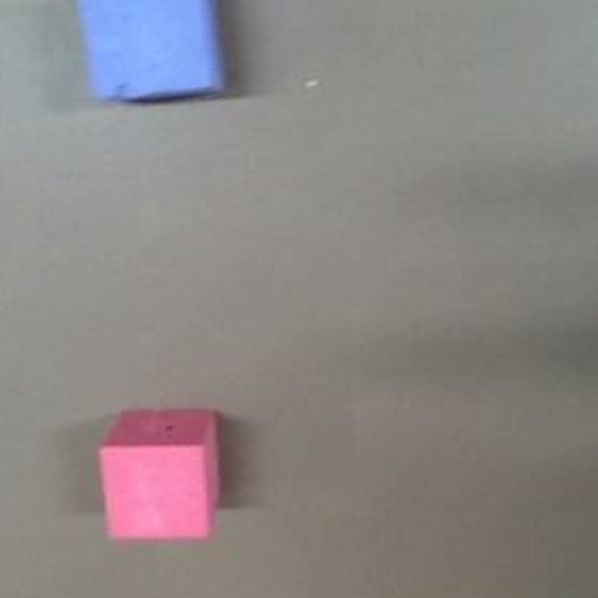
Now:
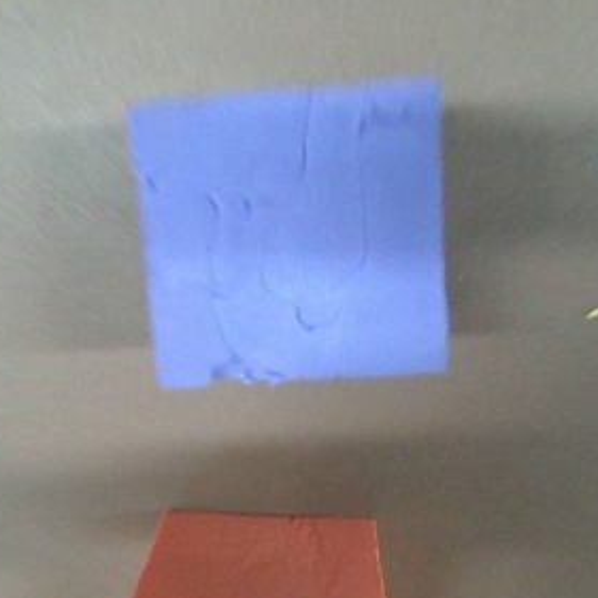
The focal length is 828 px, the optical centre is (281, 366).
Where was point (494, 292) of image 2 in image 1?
[260, 75]
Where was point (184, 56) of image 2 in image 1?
out of view
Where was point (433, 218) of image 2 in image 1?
[197, 19]
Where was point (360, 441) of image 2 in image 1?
[202, 155]
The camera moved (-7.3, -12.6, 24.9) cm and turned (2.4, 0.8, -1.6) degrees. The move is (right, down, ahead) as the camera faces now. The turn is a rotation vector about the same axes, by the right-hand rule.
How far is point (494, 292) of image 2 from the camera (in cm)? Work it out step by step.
In image 1: (260, 75)
Lens distortion: small
With the camera's turn undone = (260, 75) rotated by (-2.4, -0.8, 1.6) degrees = (256, 113)
Disparity in x = 256 - 494 = -238 px
Pixels from centre = 256 - 281 = -25 px
Depth = (focal length * move right - pixels from centre * move ahead) / disparity = (828 * (-7.3) - (-25) * 24.9) / (-238) = (-6044.4 - (-622.5)) / (-238) = -5421.9 / (-238) = 22.8 cm
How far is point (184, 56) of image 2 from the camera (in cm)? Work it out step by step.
In image 1: out of view, so can't triangulate
Depth by eye ≈ 21.2 cm
